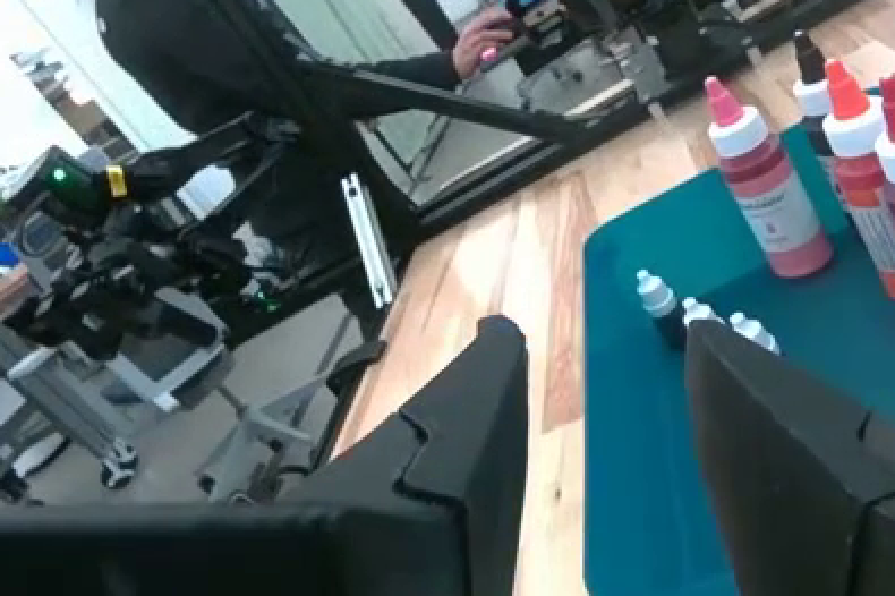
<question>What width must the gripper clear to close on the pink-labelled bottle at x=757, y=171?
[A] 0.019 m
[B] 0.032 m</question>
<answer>[B] 0.032 m</answer>
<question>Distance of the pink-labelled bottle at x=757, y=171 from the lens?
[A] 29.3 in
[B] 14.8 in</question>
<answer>[B] 14.8 in</answer>
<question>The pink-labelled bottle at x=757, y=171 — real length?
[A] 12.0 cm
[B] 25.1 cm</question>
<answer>[A] 12.0 cm</answer>
